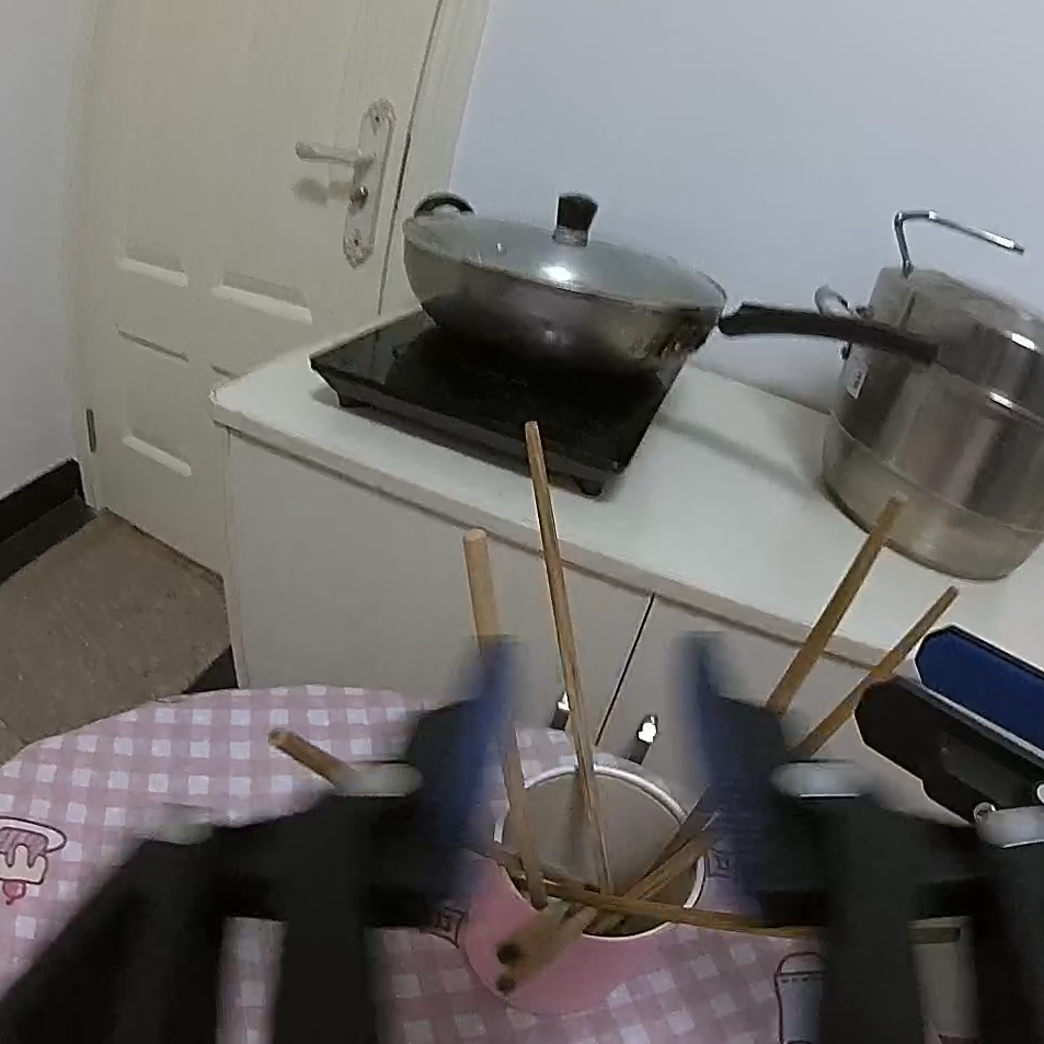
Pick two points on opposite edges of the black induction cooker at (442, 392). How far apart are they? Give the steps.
True span ≈ 28.1 cm
Endpoints: (313, 367), (645, 431)
Span in the image = sqrt((645 - 313)^2 + (431 - 367)^2) = 338 px
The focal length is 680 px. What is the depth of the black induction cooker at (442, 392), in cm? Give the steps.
Distance = focal length * true span / span in the image = 680 * 28.1 / 338 = 56.5 cm
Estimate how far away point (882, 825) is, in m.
0.068
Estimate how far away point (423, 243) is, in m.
0.549
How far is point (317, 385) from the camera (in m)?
0.581
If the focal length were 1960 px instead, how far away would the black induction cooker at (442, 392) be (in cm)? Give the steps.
Distance = focal length * true span / span in the image = 1960 * 28.1 / 338 = 162.9 cm
